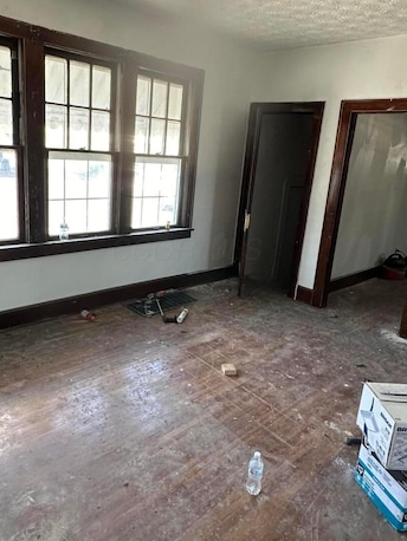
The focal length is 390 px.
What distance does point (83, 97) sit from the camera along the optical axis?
313cm

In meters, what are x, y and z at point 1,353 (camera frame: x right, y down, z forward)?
(-1.46, 0.59, 2.80)

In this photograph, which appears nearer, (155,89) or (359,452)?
(359,452)

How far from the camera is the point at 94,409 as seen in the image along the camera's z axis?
2361 mm

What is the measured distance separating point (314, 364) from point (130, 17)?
323cm

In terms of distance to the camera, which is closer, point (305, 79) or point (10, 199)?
point (10, 199)

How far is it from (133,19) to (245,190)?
213 cm

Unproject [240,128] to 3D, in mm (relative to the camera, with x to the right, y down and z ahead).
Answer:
(418, -1650, 4425)

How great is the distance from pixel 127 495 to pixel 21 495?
46 centimetres

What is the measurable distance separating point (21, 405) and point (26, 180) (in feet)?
5.43

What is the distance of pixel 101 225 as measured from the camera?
3.59m

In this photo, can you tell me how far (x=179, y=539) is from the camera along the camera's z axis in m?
1.65

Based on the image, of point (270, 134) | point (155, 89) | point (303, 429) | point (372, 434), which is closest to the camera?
point (372, 434)

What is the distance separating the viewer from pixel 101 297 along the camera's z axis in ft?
12.2

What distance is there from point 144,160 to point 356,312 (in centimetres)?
274

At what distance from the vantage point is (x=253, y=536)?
1.70 meters

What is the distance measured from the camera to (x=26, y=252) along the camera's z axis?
10.1 feet

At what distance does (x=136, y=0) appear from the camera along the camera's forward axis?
9.74ft

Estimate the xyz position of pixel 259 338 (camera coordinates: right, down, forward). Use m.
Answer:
(0.48, 0.58, 3.49)

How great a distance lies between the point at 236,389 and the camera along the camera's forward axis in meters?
2.70

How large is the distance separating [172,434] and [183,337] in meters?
1.19

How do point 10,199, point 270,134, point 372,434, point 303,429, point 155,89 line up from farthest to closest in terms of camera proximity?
point 270,134 > point 155,89 > point 10,199 > point 303,429 > point 372,434

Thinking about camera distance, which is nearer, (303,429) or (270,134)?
(303,429)
